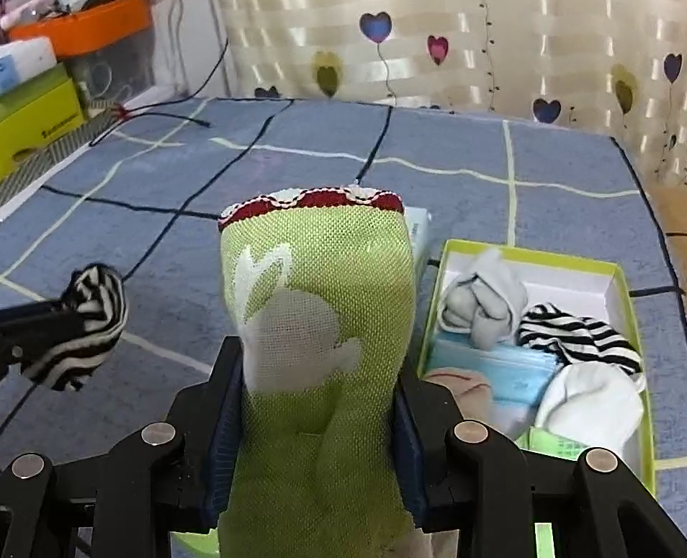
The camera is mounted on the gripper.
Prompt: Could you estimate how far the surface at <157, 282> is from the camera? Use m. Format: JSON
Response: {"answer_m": 0.373}

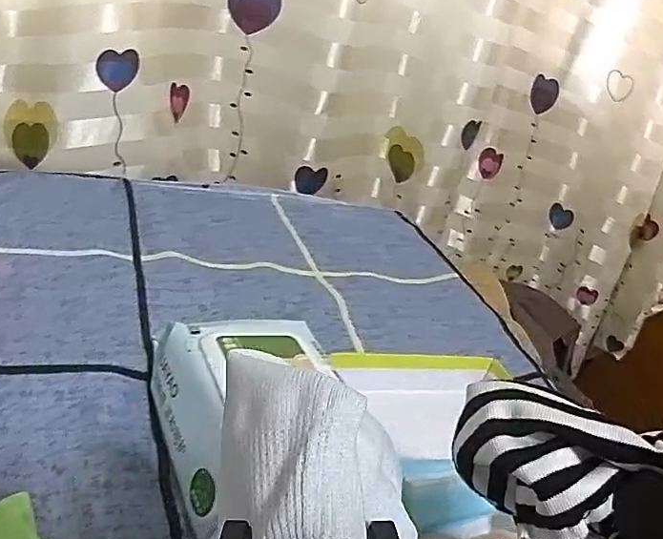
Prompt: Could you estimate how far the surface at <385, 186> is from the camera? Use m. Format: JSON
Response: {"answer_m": 0.829}

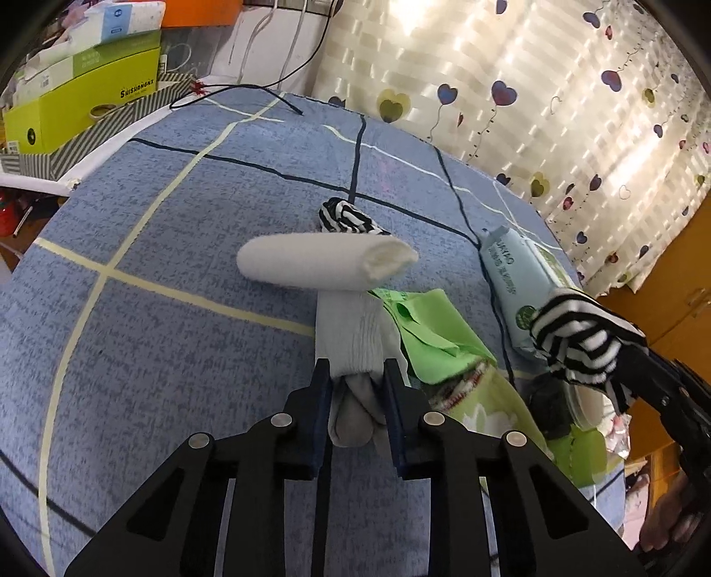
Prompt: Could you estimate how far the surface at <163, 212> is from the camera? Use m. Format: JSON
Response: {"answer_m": 0.167}

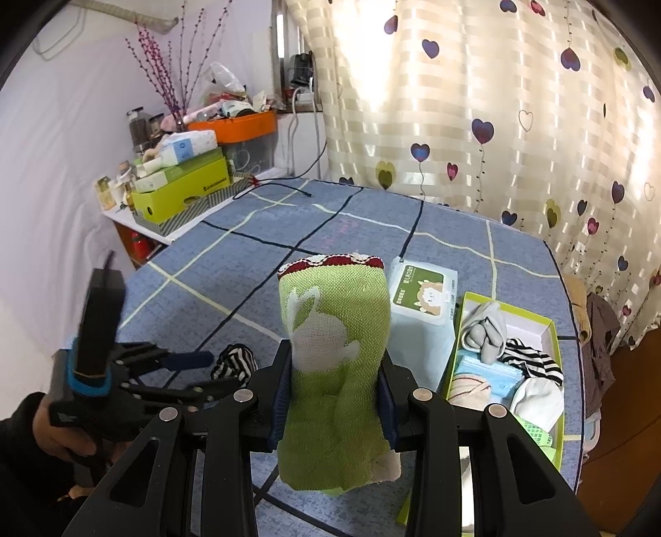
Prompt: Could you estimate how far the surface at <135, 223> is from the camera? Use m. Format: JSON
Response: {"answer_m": 0.595}

